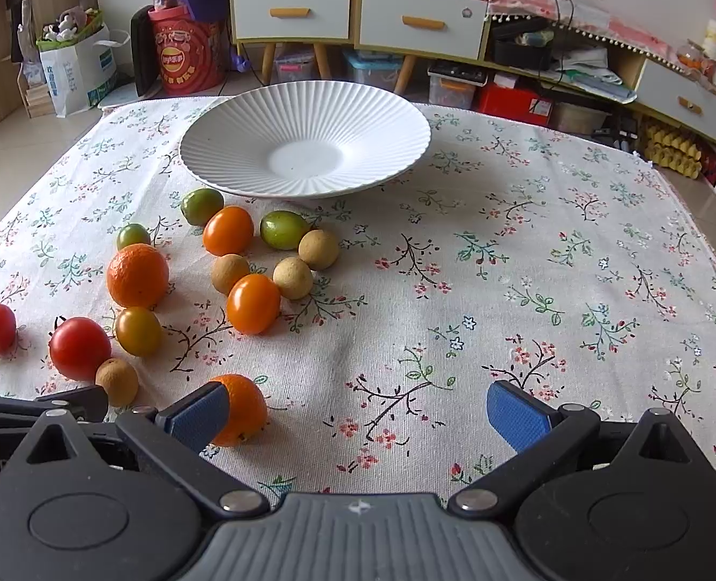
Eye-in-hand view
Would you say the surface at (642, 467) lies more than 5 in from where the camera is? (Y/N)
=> N
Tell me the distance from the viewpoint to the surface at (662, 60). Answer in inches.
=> 32.1 in or so.
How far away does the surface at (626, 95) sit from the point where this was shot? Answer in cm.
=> The depth is 92.4 cm.
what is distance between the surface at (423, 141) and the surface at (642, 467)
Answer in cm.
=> roughly 28.5 cm
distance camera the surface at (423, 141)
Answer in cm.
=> 29.5 cm.
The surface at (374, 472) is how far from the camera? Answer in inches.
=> Approximately 7.1 in.
